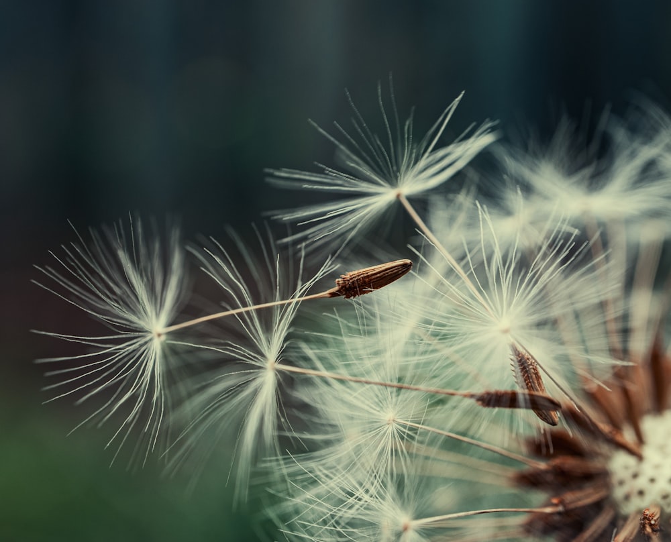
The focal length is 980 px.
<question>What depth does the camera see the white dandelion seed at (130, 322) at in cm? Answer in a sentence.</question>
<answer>The white dandelion seed at (130, 322) sits 4.7 centimeters from the camera.</answer>
